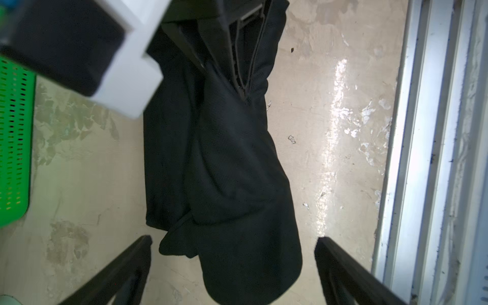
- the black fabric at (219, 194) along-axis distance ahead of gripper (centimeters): 5.8
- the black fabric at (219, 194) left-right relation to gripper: left
